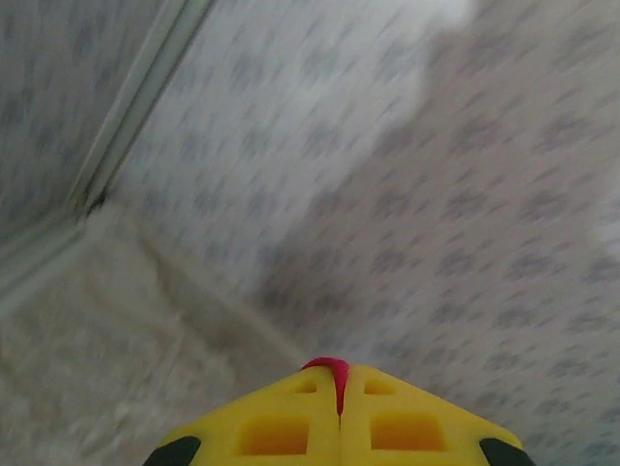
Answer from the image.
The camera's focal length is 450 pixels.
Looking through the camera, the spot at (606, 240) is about 48.7 cm away.
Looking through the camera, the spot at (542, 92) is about 42.7 cm away.
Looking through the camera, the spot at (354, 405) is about 7.3 cm away.
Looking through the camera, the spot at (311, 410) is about 7.1 cm away.
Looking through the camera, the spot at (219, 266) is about 69.4 cm away.
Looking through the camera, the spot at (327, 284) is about 64.9 cm away.
